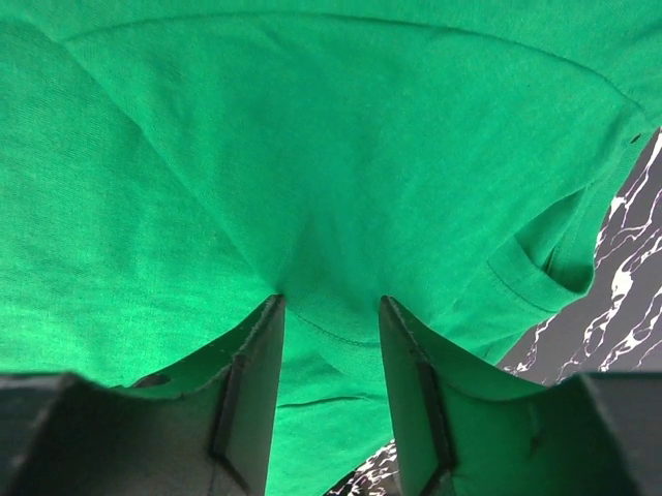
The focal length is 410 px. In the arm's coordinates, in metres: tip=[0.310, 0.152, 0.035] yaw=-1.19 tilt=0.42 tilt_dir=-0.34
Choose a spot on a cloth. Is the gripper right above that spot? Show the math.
Cloth: at (310, 134)
Going straight down, the gripper lands at: (318, 278)
Error right in the picture ≈ 0.000 m
Error up in the picture ≈ 0.058 m
Picture right, in the arm's axes = (cos(yaw), sin(yaw)) = (cos(-1.19), sin(-1.19)) = (0.372, -0.928)
Picture up, in the arm's axes = (-sin(yaw), cos(yaw)) = (0.928, 0.372)
Move = error right · picture right + error up · picture up = 0.000 · (0.372, -0.928) + 0.058 · (0.928, 0.372) = (0.054, 0.022) m
Goal = tip + move = (0.310, 0.152) + (0.054, 0.022) = (0.364, 0.174) m
Length of the move = √(0.054² + 0.022²) = 0.058 m
Lined up (within 0.02 m)? 0.058 ≥ 0.02, so no
